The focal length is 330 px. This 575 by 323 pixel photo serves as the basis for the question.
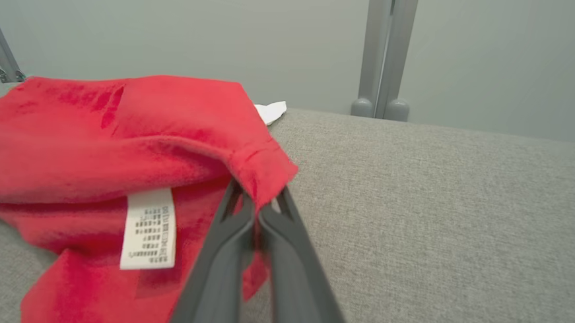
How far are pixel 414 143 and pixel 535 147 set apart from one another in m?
0.103

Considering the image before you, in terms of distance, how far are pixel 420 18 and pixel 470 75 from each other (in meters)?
0.131

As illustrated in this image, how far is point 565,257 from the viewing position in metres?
0.199

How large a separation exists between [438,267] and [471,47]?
0.490 m

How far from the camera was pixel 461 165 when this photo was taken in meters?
0.270

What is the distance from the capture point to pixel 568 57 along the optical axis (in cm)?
52.9

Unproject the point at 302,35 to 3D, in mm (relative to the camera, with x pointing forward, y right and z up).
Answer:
(605, 28, 235)

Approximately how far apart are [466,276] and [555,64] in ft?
1.710

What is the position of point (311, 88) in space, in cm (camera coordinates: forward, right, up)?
(66.6, 4.9, 14.8)

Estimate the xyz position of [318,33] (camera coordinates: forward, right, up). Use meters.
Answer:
(0.597, 0.057, 0.234)

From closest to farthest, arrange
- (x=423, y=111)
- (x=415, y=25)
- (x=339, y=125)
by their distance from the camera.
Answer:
(x=339, y=125) < (x=415, y=25) < (x=423, y=111)

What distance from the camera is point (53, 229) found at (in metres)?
0.161

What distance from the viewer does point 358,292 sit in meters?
0.176

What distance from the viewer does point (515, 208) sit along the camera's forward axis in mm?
230

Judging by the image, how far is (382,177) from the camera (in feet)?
0.829

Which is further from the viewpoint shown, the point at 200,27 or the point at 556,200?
the point at 200,27

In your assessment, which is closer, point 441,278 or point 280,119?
point 441,278

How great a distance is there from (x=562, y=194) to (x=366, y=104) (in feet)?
1.395

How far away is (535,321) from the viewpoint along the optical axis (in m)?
0.168

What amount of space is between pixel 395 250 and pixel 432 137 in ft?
0.502

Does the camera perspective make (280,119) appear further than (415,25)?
No

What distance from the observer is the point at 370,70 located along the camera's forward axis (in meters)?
0.616

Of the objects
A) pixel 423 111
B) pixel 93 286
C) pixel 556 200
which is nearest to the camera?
pixel 93 286
